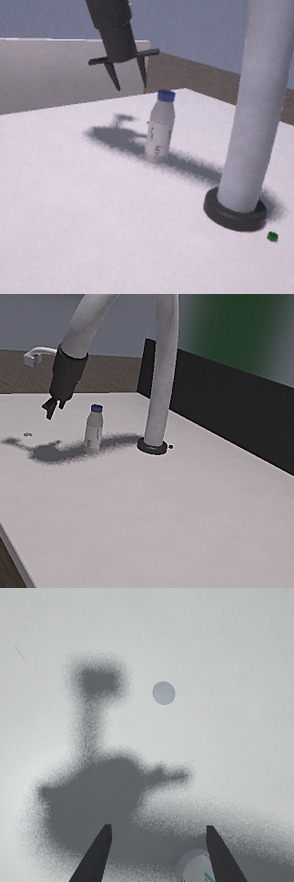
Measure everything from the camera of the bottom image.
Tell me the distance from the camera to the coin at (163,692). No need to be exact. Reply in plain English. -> From where the picture was taken, the coin at (163,692) is about 24 cm away.
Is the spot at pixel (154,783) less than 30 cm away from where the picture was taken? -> Yes
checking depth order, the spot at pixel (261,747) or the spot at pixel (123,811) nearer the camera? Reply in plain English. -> Of the spot at pixel (261,747) and the spot at pixel (123,811), the shallower in depth is the spot at pixel (123,811).
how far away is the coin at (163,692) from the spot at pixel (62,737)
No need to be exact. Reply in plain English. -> The distance separating the spot at pixel (62,737) and the coin at (163,692) is roughly 11 cm.
